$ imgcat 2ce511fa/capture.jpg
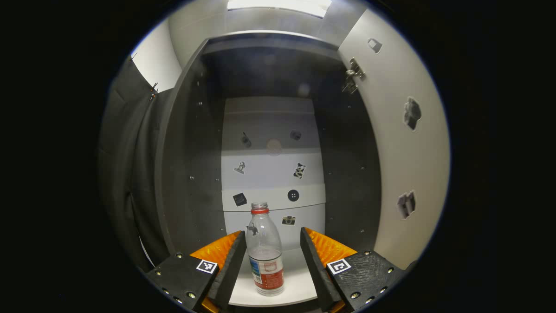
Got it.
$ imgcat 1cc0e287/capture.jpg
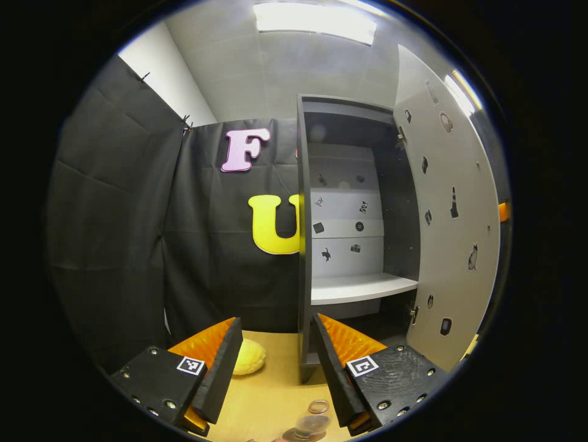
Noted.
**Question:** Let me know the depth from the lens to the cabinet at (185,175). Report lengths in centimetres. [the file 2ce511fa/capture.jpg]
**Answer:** Looks like 20.2 centimeters.

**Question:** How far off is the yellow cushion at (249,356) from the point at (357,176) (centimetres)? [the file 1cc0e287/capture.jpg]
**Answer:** Estimated: 84.9 centimeters.

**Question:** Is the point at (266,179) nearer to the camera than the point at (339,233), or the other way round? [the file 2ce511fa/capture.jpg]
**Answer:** That's the point at (339,233).

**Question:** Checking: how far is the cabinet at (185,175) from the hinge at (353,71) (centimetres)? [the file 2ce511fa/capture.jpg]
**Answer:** About 40.5 centimeters apart.

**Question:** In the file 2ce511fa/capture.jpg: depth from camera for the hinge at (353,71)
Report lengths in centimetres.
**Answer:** 24.4 centimeters or so.

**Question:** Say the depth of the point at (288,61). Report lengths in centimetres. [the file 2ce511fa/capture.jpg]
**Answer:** Maybe 30.7 centimeters.

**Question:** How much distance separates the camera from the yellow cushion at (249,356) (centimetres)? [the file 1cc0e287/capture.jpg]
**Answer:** Somewhere near 45.4 centimeters.

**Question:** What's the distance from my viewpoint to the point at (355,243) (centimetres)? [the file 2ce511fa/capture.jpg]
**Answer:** That's 25.6 centimeters.

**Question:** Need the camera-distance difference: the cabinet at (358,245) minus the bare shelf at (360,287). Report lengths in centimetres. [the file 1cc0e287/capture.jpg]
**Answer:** The gap is 21.1 centimeters.

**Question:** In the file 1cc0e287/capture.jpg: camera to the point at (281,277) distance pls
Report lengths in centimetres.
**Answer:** The camera is 86.6 centimeters from the point at (281,277).

